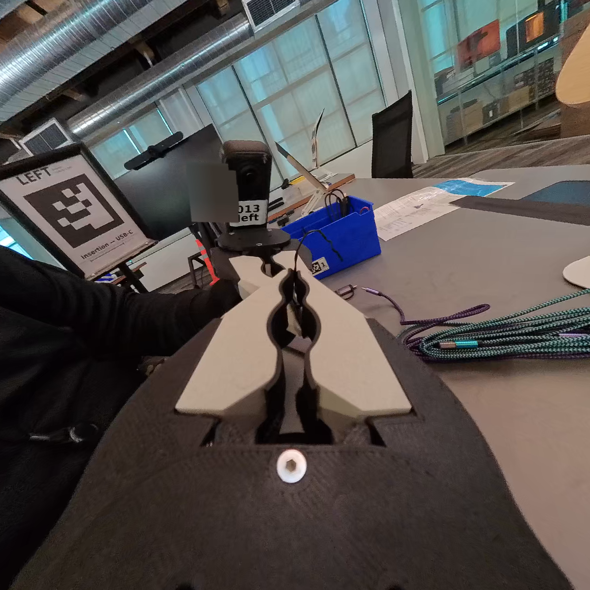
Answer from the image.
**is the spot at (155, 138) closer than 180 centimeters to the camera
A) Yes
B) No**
B

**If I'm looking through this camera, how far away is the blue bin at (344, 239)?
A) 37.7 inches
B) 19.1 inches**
B

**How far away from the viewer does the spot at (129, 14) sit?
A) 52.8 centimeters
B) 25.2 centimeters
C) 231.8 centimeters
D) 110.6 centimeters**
C

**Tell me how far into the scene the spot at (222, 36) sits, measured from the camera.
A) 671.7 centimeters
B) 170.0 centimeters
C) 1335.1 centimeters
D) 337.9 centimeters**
D

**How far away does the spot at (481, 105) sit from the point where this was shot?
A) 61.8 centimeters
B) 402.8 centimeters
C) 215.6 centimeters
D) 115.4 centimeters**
B

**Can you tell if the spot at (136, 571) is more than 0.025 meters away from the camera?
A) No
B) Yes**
B

